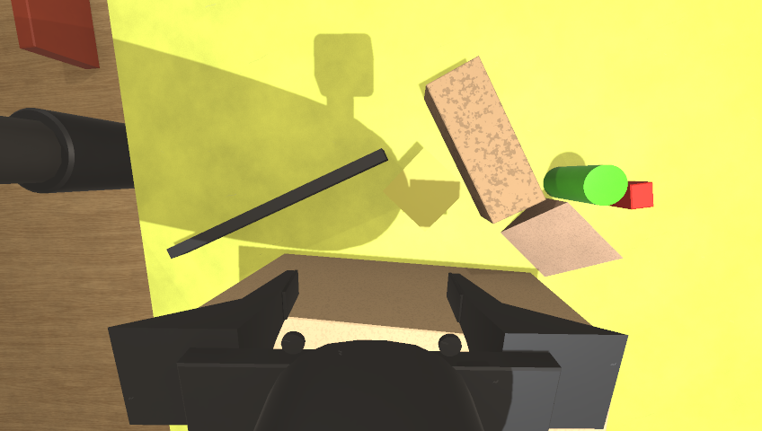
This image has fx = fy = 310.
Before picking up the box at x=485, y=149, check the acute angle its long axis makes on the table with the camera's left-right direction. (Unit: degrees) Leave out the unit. 63
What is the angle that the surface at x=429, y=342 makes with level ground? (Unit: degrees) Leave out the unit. 0
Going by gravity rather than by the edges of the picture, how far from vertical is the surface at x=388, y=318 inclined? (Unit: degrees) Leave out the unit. 0
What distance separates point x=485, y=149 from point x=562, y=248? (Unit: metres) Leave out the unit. 0.115
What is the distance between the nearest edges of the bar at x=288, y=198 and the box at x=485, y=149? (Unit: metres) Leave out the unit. 0.056
